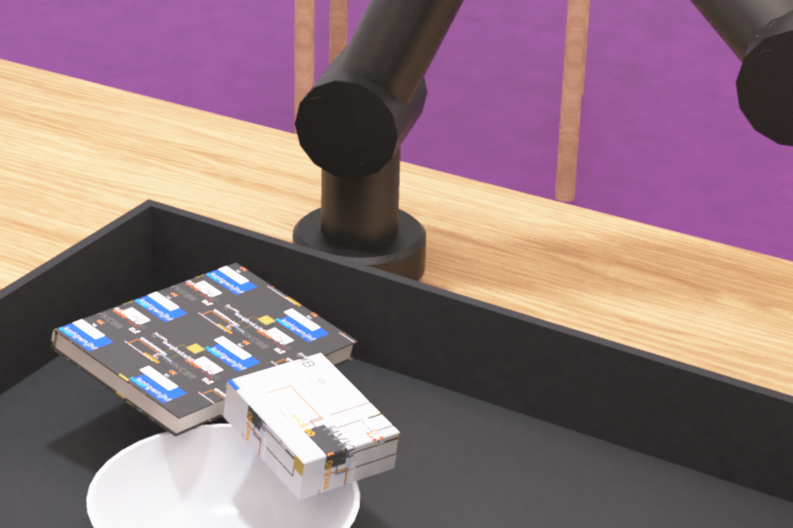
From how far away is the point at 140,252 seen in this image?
1630mm

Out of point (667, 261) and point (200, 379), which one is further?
point (667, 261)

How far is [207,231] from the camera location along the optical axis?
1.607 metres

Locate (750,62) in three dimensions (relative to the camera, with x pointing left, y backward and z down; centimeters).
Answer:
(-21.4, -135.5, -12.2)

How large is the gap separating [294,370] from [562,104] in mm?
1799

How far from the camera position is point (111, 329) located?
146.3cm

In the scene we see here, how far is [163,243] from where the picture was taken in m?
1.635

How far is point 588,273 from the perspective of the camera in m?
1.712

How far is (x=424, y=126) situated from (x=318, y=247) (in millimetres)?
1784

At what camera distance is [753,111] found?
1.369 m

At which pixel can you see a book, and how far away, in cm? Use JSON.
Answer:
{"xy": [196, 344], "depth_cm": 146.9}

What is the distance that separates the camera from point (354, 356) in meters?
1.581

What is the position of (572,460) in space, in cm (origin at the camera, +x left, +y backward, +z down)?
(-11.5, -147.2, 13.0)

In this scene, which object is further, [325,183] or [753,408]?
[325,183]

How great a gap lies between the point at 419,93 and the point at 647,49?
6.994 feet

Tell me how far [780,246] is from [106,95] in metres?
1.378

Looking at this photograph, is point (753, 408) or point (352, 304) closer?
point (753, 408)

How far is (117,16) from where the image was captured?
12.469 ft
